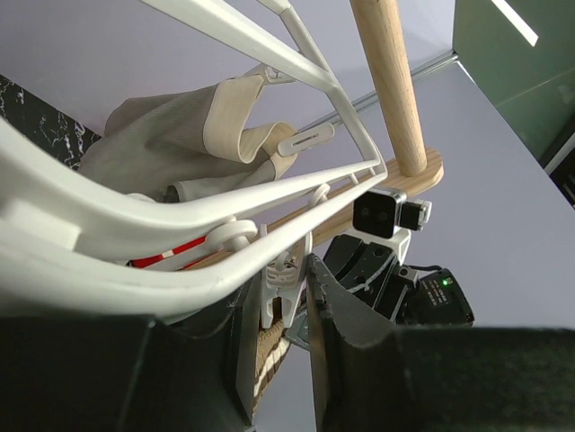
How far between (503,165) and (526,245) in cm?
21.5

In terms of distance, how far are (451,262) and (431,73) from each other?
56.8 centimetres

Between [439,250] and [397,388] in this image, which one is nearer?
[397,388]

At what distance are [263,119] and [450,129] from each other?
528 mm

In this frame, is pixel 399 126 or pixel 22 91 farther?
pixel 22 91

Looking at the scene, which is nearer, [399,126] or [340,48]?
[399,126]

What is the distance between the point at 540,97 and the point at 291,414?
8.410 ft

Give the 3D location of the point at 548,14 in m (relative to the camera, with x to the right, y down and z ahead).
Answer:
(1.452, -1.142, 1.944)

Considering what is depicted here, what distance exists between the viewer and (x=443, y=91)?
1014 mm

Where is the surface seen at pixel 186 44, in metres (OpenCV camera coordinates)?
(-0.214, -0.365, 0.726)

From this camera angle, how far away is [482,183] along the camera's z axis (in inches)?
35.80

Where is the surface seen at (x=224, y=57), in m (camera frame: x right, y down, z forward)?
(-0.145, -0.364, 0.782)

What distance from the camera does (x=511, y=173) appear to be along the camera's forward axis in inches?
35.14

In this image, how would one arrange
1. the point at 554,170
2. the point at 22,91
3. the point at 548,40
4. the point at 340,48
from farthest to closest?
the point at 554,170
the point at 548,40
the point at 340,48
the point at 22,91

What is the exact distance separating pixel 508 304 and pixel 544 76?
82.30 inches

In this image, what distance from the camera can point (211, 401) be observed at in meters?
0.06

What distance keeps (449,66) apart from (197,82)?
2.413 feet

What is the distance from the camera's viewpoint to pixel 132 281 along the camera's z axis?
6.0 centimetres

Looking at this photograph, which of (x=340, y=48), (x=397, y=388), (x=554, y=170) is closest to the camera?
(x=397, y=388)

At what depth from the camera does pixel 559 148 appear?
103.38 inches

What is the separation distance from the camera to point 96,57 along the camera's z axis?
687 millimetres

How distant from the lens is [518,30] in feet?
7.03

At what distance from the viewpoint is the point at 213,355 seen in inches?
2.31
